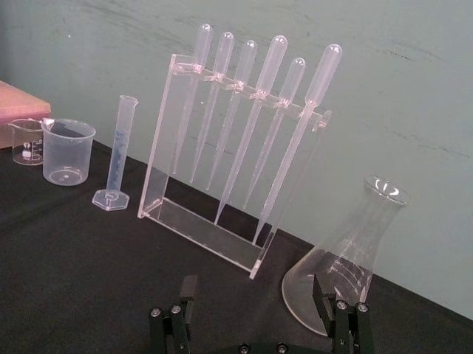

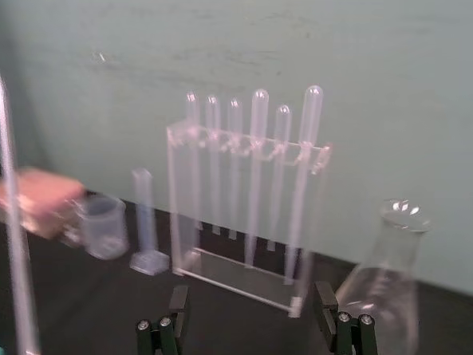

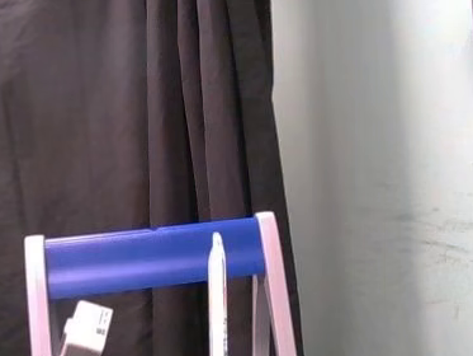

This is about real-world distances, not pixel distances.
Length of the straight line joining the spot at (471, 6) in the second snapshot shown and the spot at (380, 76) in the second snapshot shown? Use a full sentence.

The direct distance between the spot at (471, 6) in the second snapshot shown and the spot at (380, 76) in the second snapshot shown works out to 14.7 cm.

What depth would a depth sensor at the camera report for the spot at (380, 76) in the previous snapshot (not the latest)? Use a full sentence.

Seen from the camera, the spot at (380, 76) in the previous snapshot (not the latest) lies at a depth of 55.0 cm.

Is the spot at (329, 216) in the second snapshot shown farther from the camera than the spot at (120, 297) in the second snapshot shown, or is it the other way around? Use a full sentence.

Of the spot at (329, 216) in the second snapshot shown and the spot at (120, 297) in the second snapshot shown, the camera is farther from the spot at (329, 216) in the second snapshot shown.

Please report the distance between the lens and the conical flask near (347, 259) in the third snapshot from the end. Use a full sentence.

The conical flask near (347, 259) in the third snapshot from the end sits 26.0 cm from the camera.

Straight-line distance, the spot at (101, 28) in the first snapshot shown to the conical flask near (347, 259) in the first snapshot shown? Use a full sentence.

Going straight from the spot at (101, 28) in the first snapshot shown to the conical flask near (347, 259) in the first snapshot shown covers 76.3 cm.

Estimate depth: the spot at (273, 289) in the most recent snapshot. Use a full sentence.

The spot at (273, 289) in the most recent snapshot appears at a camera distance of 59.8 cm.

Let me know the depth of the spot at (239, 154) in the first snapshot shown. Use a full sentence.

The spot at (239, 154) in the first snapshot shown is at a depth of 29.6 cm.

